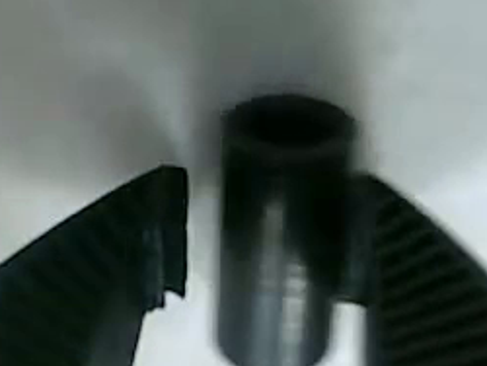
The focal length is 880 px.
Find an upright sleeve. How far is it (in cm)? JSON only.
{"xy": [283, 252], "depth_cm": 11.4}
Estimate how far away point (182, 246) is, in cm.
11.9
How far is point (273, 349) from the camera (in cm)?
12.0
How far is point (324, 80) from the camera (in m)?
0.12
